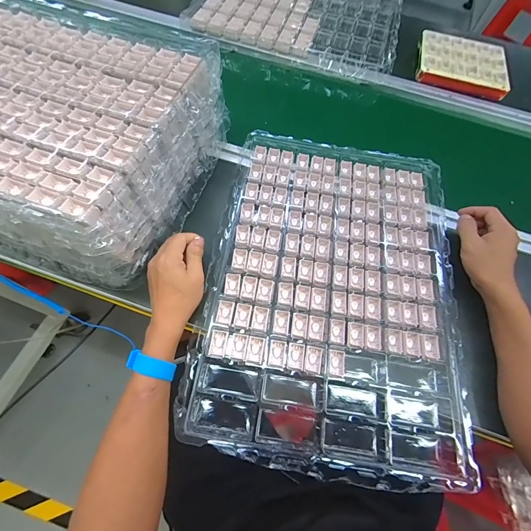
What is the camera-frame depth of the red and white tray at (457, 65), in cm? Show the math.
Edges: (418, 56), (509, 76)
Actual size parallel to the image plane ≈ 21.8 cm
Size in the image = √((509 - 418)² + (76 - 56)²) = 93 px
Focal length ≈ 290 px
Distance = focal length · actual size / size in the image = 290 · 21.8 / 93 = 68.0 cm
